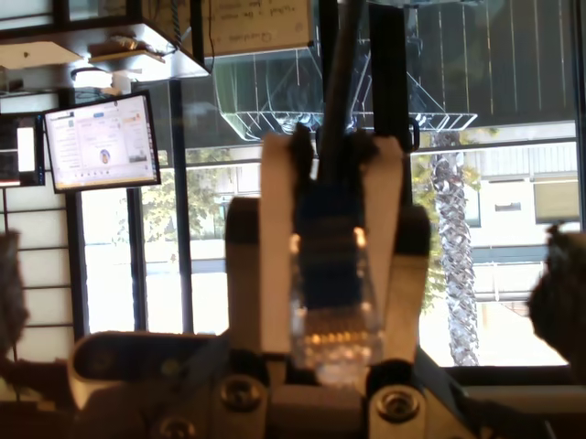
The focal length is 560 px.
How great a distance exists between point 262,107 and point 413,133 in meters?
0.76

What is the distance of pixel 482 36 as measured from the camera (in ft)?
8.40

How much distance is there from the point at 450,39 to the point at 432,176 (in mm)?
628

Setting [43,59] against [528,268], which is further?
[528,268]

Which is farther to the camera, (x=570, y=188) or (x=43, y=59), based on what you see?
(x=570, y=188)

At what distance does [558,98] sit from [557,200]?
17.97 inches

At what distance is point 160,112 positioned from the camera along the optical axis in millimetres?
2650

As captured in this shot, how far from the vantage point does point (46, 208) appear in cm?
230.6

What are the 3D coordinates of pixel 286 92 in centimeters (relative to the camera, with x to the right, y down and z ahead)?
(-2.3, -63.0, 269.9)

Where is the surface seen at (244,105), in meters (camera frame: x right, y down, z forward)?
(-0.227, -0.571, 2.711)

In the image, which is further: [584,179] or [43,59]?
[584,179]

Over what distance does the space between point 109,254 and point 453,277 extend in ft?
5.29

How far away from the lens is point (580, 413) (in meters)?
2.29

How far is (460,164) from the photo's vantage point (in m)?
2.62

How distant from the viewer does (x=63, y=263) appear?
92.04 inches

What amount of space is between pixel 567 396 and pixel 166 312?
1842mm

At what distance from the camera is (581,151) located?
2.36m

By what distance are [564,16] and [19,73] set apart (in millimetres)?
2229

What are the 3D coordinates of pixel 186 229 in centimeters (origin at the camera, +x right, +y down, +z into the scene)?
(-51.4, 3.0, 274.1)

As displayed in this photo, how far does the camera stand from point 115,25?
1.53 metres

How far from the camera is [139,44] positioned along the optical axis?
5.505ft
